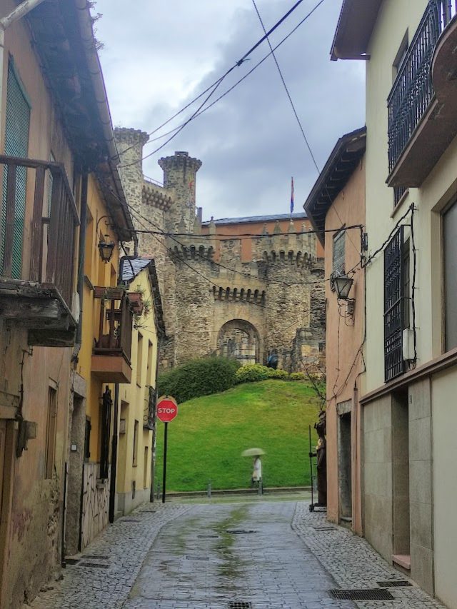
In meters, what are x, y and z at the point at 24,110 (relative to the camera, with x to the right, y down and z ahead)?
(-1.87, -1.78, 8.02)

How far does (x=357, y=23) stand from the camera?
14016mm

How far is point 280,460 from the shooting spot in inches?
1373

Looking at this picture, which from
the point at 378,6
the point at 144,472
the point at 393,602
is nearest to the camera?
the point at 393,602

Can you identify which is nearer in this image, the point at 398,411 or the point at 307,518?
the point at 398,411

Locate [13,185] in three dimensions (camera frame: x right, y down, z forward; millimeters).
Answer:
(-1531, -843, 6211)

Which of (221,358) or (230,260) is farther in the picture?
(230,260)

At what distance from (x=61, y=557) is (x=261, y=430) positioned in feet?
96.5

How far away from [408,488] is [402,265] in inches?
117

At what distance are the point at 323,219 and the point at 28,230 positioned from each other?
1236 cm

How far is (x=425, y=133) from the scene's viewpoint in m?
8.70

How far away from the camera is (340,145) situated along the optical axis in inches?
590

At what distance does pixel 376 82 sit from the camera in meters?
13.8

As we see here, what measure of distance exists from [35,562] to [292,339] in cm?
5581

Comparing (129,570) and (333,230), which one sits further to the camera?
(333,230)

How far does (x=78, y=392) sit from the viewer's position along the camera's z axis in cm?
1309

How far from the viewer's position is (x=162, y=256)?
2682 inches

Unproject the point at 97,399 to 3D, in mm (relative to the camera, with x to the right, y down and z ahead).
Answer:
(-2436, 1766, 16234)

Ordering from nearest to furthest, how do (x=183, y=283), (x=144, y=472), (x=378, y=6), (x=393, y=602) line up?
(x=393, y=602), (x=378, y=6), (x=144, y=472), (x=183, y=283)

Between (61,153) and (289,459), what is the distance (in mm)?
26216

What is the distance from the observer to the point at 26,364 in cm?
834

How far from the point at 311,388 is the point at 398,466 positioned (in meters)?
38.2

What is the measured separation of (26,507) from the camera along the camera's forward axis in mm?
8602
